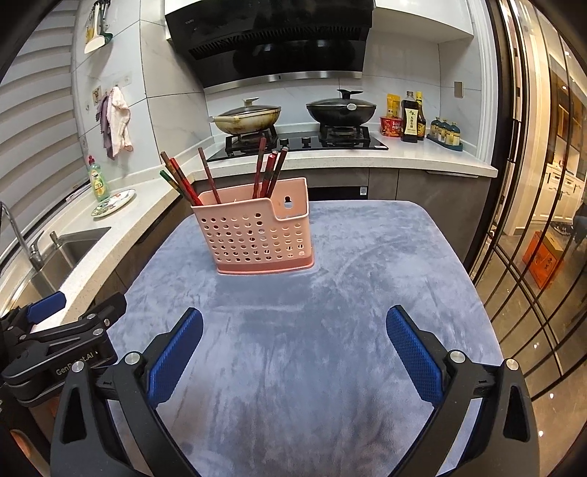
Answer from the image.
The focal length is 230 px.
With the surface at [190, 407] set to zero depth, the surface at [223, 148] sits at 81.4 cm.
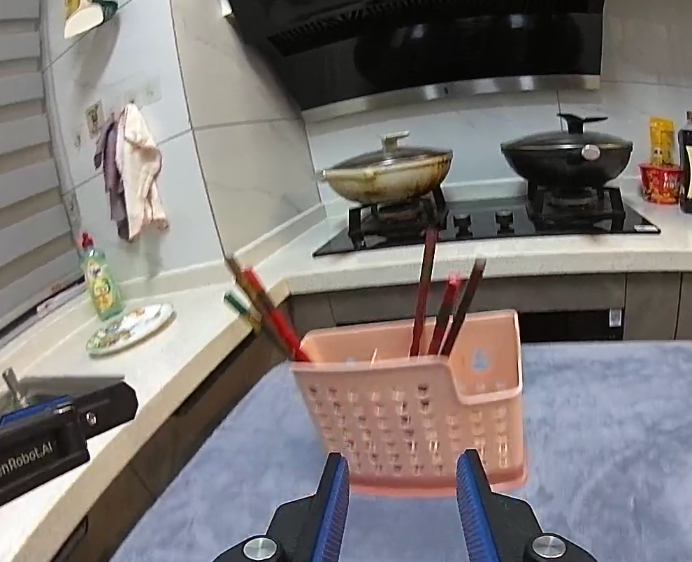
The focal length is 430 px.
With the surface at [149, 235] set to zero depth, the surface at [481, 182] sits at 27.0 cm.
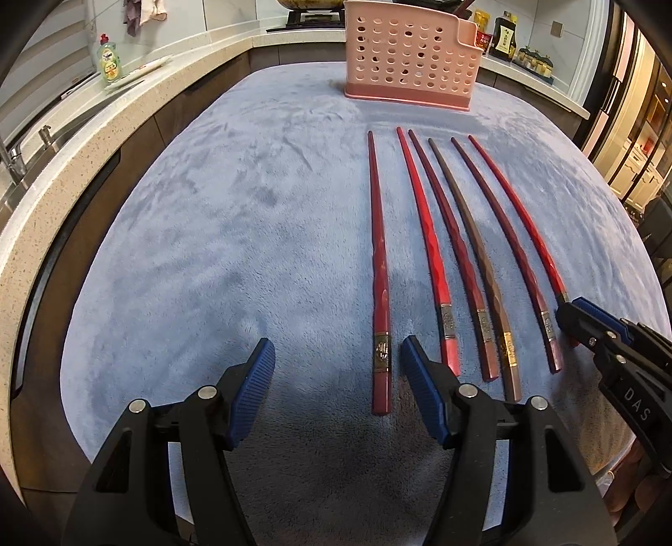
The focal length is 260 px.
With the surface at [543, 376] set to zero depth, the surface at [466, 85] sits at 14.9 cm.
